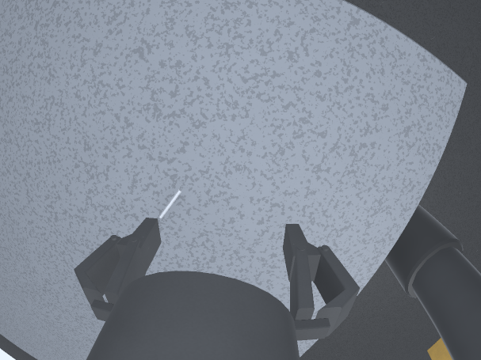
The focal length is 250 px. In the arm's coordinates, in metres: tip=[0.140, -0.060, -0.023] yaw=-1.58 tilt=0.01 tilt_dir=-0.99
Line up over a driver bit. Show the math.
Driver bit: at (170, 203)
Where the gripper would land: (224, 212)
Error right in the picture ≈ -0.046 m
Error up in the picture ≈ 0.008 m
Picture right, in the arm's axes = (cos(yaw), sin(yaw)) = (cos(-1.58), sin(-1.58)) = (-0.009, -1.000)
Picture up, in the arm's axes = (-sin(yaw), cos(yaw)) = (1.000, -0.009)
Move = error right × picture right + error up × picture up = -0.046 × (-0.009, -1.000) + 0.008 × (1.000, -0.009) = (0.008, 0.046) m
Target = tip + move = (0.140, -0.060) + (0.008, 0.046) = (0.148, -0.014) m
Distance to move = √(0.008² + 0.046²) = 0.047 m
Lined up before the move (within 0.02 m)? 0.047 ≥ 0.02, so no
